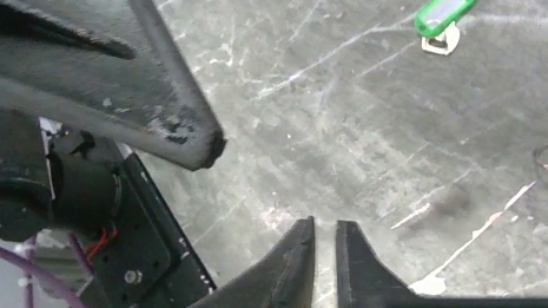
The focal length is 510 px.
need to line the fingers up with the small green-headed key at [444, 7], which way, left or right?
right
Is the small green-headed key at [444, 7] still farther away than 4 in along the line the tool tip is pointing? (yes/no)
yes
